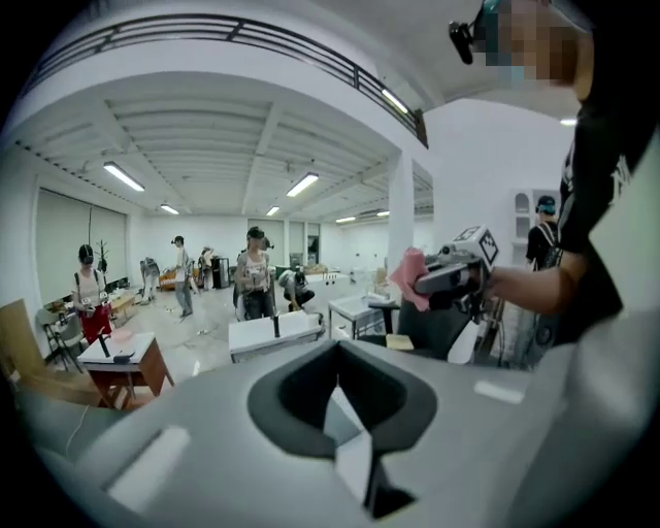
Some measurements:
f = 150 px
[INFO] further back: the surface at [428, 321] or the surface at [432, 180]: The surface at [432, 180]
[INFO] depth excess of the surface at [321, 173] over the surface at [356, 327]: 1.50 metres
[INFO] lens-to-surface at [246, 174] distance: 2.74 metres
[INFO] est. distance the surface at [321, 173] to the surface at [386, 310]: 3.01 metres
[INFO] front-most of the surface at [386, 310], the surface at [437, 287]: The surface at [437, 287]
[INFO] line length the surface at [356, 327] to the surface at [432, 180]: 2.86 metres
